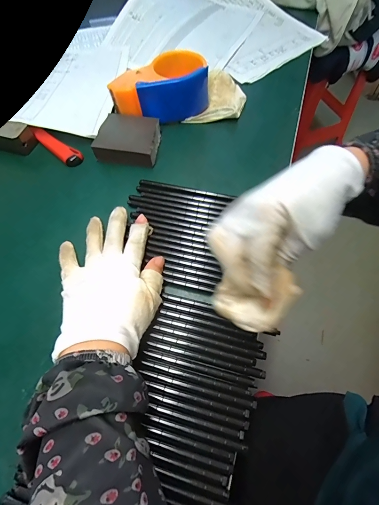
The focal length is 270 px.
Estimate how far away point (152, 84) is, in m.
0.353
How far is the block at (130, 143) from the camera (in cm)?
36.3
